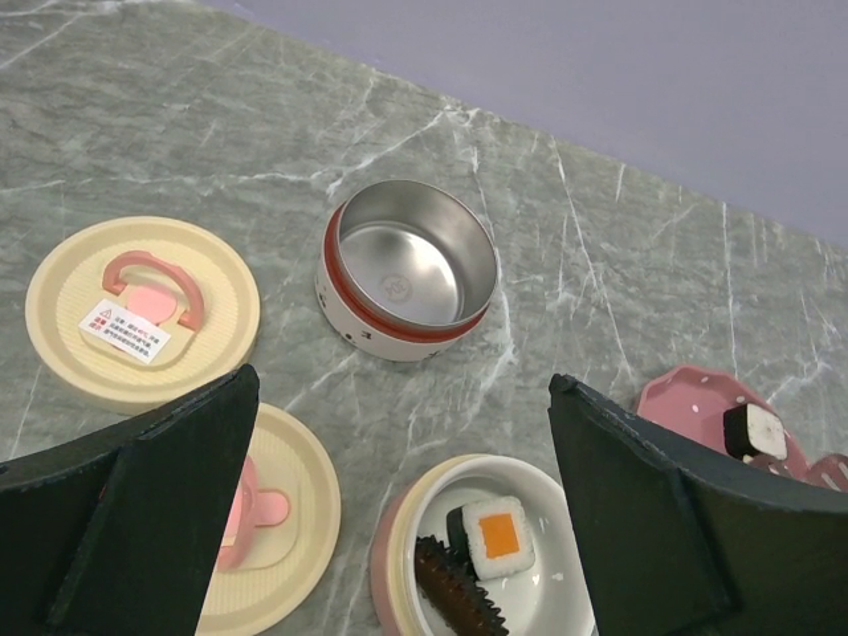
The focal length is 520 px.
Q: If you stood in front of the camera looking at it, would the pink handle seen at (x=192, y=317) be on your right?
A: Yes
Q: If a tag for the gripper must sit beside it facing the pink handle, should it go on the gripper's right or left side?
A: Left
